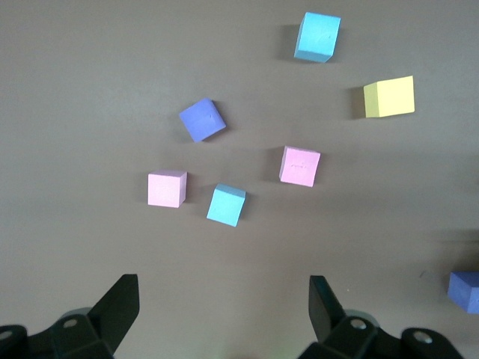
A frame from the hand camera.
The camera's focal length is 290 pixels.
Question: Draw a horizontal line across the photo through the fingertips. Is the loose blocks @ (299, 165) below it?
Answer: No.

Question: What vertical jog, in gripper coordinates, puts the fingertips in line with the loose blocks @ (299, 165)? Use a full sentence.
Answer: The up/down offset of the loose blocks @ (299, 165) from the tool axis, in the tool frame, is 2.4 in up.

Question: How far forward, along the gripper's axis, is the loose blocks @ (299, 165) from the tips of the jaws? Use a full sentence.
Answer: The forward distance from the fingertips along the gripper's axis to the loose blocks @ (299, 165) is 14.7 in.

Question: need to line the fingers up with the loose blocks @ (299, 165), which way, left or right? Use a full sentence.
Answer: Relative to the end effector, the loose blocks @ (299, 165) falls on the right.

